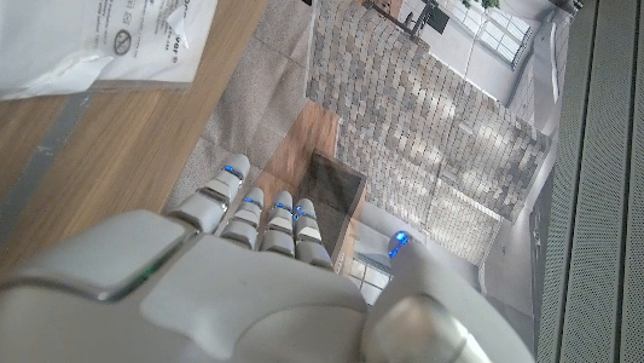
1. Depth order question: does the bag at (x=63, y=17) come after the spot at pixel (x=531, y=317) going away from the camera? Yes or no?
no
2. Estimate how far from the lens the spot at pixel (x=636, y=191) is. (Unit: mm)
1111
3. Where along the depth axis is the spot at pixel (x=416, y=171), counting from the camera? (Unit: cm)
60.0
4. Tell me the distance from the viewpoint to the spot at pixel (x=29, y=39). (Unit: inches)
5.3
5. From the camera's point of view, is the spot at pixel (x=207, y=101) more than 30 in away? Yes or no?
no
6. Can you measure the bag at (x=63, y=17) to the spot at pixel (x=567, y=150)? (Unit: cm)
202.0
